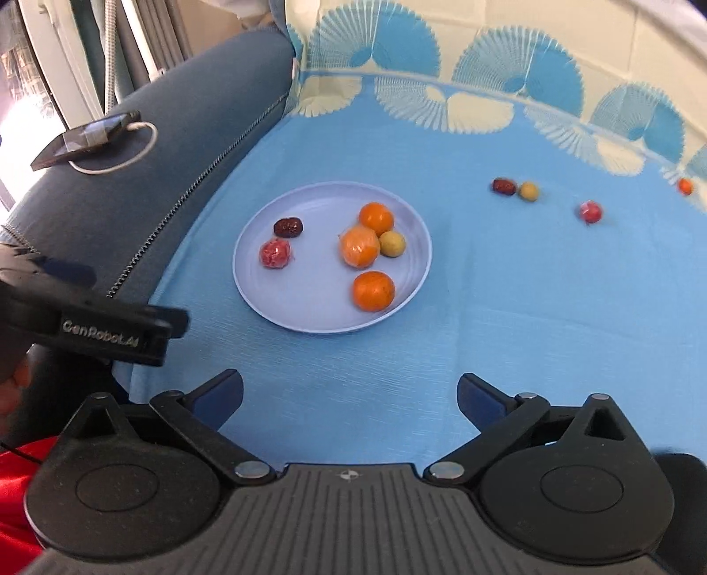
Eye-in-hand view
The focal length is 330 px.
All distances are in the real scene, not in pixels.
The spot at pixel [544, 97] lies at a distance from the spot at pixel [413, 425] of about 0.644 m.
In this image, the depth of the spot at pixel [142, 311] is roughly 0.145 m.
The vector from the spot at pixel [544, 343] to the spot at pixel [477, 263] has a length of 0.110 m.
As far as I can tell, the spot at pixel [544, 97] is 0.484 m from the camera.
